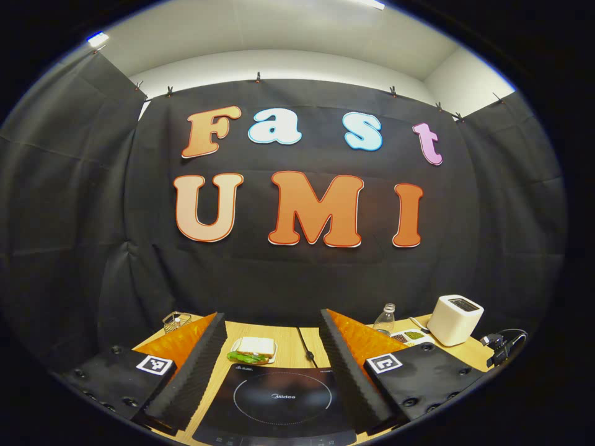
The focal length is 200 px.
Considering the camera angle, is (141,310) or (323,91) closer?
(141,310)

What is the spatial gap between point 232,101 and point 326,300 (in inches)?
44.35

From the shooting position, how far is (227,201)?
719 millimetres

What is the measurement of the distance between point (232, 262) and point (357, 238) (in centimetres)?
49.5

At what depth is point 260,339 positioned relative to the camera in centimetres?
53.1

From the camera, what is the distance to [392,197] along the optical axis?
732mm

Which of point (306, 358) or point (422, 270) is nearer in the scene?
point (306, 358)

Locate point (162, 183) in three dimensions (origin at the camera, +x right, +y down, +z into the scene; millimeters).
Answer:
(-604, -209, 731)

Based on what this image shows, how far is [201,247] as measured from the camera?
2.368ft

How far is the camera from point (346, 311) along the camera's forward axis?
0.749 meters

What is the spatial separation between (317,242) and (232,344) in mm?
514

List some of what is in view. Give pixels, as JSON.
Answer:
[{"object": "cooktop", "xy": [277, 402]}]

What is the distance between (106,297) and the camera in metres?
0.468

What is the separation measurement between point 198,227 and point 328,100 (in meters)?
0.894

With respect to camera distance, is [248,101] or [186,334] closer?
[186,334]

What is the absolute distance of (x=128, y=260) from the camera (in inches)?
24.90

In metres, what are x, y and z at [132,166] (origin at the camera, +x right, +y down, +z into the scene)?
(-0.776, -0.317, 0.669)

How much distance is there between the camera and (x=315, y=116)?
757 mm
